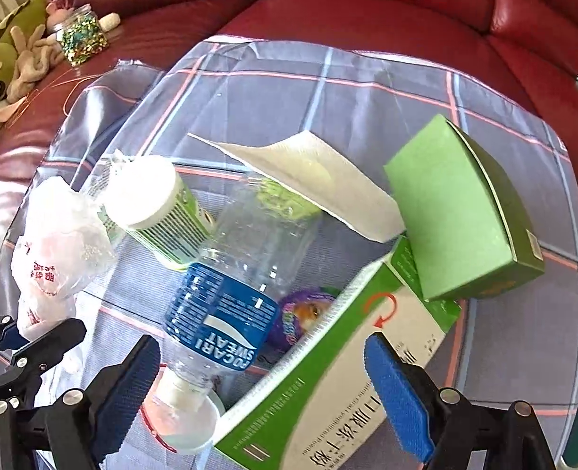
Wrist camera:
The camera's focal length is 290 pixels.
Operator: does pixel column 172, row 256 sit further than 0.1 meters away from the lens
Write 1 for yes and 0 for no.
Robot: 1
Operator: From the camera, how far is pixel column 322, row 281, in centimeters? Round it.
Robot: roughly 21 centimeters
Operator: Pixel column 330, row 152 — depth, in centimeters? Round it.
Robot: roughly 25 centimeters
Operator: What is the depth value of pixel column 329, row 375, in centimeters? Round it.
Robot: roughly 14 centimeters
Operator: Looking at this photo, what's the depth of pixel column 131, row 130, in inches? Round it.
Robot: roughly 12 inches
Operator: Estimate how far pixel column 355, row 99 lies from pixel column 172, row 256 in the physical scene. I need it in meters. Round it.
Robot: roughly 0.25 meters
